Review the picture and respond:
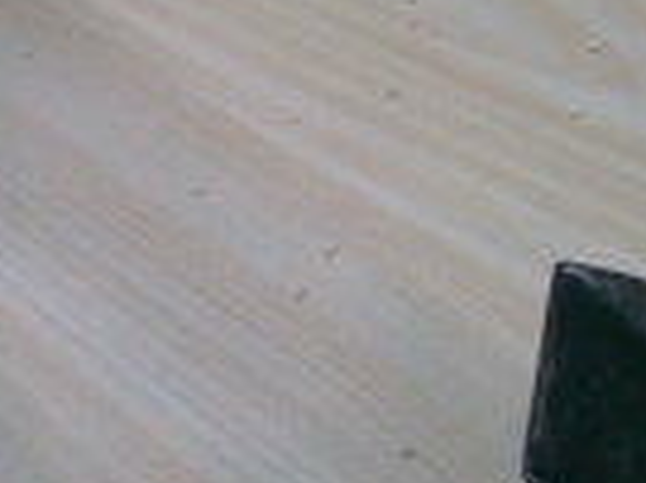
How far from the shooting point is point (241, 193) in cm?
16.6

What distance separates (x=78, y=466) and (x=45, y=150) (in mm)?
57

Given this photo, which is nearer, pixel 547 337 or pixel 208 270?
pixel 547 337

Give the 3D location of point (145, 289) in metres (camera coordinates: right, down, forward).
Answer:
(-0.026, 0.007, 0.152)

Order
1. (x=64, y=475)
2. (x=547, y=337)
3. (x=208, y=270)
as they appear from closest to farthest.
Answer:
(x=547, y=337) < (x=64, y=475) < (x=208, y=270)

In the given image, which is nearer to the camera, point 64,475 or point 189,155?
point 64,475

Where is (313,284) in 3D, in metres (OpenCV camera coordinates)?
(-0.002, 0.006, 0.157)

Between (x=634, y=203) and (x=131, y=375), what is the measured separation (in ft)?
0.27

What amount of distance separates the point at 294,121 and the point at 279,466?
0.06 m

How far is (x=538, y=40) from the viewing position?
0.20 meters

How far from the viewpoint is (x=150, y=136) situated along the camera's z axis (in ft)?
0.56

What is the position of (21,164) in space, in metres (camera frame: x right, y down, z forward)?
(-0.049, -0.012, 0.163)

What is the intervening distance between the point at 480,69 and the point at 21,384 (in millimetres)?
98

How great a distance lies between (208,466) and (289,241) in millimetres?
40

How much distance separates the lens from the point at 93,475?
0.436 feet

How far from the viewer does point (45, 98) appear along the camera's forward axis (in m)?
0.17

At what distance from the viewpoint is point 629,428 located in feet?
0.30

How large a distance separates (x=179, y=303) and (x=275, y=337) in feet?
0.05

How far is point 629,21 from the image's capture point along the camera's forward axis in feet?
0.66

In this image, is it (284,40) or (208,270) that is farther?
(284,40)

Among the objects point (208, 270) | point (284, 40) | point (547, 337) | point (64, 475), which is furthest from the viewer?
point (284, 40)

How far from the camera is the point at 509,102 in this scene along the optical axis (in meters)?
0.18

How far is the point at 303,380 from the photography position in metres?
0.15
